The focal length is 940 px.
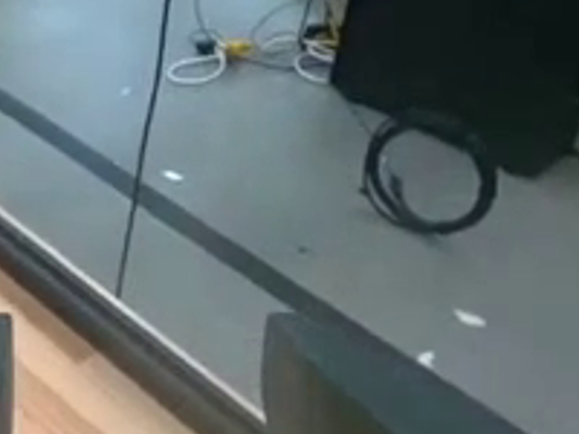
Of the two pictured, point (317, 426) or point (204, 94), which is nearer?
point (317, 426)

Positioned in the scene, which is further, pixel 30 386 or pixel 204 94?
pixel 204 94

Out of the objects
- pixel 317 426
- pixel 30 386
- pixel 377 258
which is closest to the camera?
pixel 317 426

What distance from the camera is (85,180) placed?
2.14 metres

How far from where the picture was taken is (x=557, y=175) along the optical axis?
8.257ft

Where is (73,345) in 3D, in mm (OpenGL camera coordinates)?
(-125, -75, -535)

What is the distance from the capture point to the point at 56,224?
6.522ft

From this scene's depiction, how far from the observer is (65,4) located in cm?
292.5

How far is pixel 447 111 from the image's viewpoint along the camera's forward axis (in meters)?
2.51

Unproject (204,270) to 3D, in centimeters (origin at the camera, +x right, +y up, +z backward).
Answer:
(-18.3, -11.0, -195.7)

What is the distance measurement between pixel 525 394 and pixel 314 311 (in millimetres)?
399

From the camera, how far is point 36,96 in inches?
95.16

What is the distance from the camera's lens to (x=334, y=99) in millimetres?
2665

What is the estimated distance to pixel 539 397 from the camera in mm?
1845

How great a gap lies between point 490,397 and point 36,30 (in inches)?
66.59

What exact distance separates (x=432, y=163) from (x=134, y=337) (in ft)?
6.38

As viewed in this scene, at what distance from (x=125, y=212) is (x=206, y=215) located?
0.18 metres

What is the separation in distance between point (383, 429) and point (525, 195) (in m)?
2.39

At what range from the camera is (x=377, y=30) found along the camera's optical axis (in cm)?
251.3

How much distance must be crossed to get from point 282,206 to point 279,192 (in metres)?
0.06

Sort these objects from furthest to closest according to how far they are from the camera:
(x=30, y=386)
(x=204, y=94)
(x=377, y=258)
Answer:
(x=204, y=94) > (x=377, y=258) > (x=30, y=386)

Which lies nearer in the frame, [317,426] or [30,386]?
[317,426]

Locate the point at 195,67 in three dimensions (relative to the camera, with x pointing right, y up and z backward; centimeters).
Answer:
(-27.6, 43.0, -270.2)
